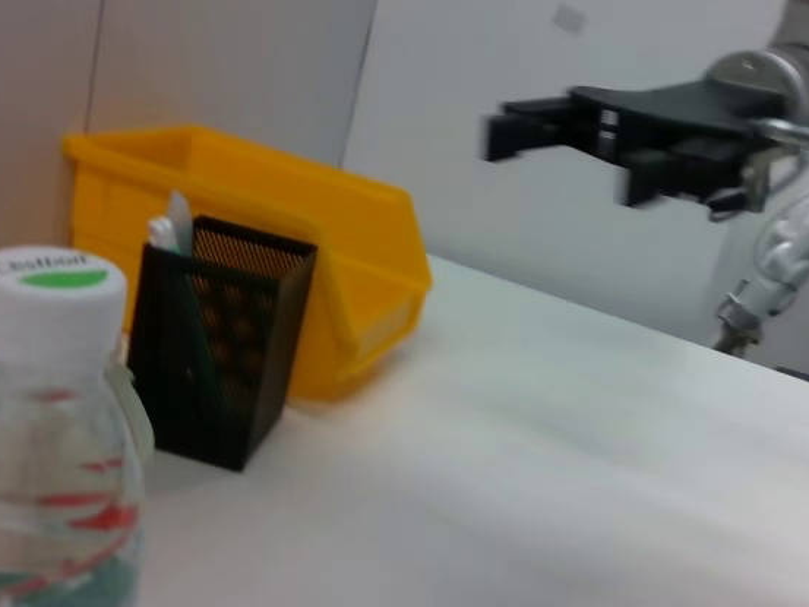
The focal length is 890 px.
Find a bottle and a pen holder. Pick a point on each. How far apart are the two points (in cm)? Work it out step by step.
Bottle: pixel (50, 479), depth ≈ 19.9 cm
Pen holder: pixel (218, 313), depth ≈ 44.1 cm
Offset in the image plane ≈ 2.7 cm
Depth offset = 44.1 - 19.9 = 24.2 cm
Total distance = √(offset in the image plane² + depth offset²) = √(2.7² + 24.2²) = 24.4 cm
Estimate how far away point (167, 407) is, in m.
0.459
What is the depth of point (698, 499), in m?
0.556
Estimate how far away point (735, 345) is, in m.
2.156
